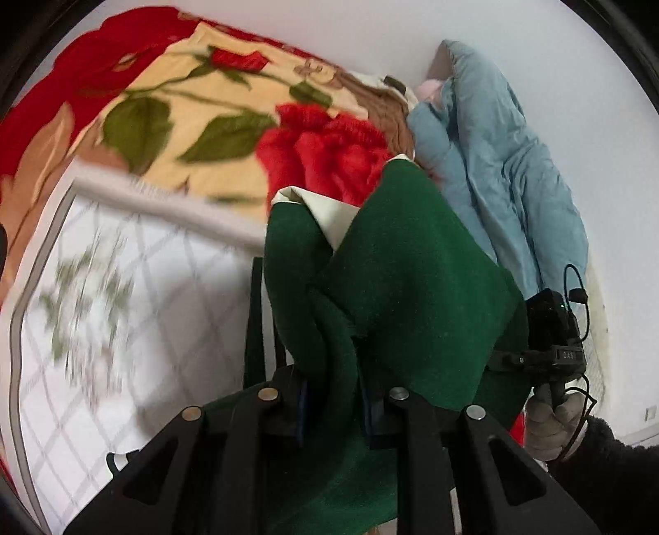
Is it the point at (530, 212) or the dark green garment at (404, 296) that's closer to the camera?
dark green garment at (404, 296)
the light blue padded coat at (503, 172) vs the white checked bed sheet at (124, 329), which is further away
light blue padded coat
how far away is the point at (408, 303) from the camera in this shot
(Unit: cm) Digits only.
10.4
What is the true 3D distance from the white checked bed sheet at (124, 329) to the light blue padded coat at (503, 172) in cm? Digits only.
86.6
